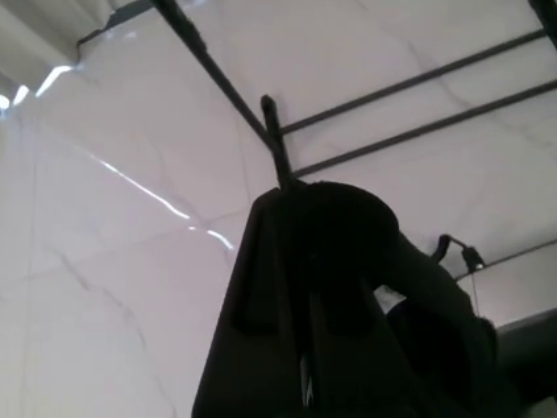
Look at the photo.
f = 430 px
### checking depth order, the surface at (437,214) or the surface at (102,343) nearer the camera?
The surface at (437,214).

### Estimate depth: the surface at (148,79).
1449 millimetres.

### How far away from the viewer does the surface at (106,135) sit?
1429 millimetres.

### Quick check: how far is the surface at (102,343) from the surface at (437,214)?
949 millimetres.

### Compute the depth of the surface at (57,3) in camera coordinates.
1444 millimetres.

